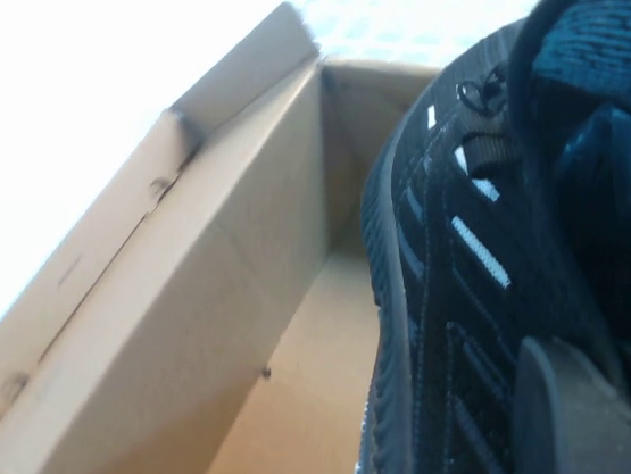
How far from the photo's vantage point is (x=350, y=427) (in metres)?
0.412

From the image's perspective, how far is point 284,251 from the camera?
458mm

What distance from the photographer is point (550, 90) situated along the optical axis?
6.02 inches

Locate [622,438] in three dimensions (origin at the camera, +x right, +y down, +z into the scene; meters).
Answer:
(0.034, 0.022, 0.076)

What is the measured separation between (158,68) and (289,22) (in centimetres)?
16.3

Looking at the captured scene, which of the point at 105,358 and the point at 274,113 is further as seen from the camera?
the point at 274,113

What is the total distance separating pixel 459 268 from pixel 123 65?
18.19 inches

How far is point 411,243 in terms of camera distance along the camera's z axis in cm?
16.0

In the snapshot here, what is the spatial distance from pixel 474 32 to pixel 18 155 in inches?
15.49

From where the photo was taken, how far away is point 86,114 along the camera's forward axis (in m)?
0.528

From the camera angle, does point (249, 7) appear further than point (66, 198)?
Yes

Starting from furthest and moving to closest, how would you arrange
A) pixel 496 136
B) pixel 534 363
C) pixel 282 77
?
1. pixel 282 77
2. pixel 496 136
3. pixel 534 363

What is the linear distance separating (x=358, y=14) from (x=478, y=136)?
57.1cm

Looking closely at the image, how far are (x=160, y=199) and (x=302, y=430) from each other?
0.254 m

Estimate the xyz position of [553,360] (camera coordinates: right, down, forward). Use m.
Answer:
(0.034, 0.018, 0.098)

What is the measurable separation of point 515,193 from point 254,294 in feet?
1.010

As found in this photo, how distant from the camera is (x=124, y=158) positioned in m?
0.564

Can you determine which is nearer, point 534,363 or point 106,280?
point 534,363

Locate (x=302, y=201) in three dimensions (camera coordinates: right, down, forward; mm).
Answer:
(-8, -24, 464)

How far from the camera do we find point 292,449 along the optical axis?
41.6cm

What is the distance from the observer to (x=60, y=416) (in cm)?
35.4

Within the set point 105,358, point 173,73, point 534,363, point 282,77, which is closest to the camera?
point 534,363

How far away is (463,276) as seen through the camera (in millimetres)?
144
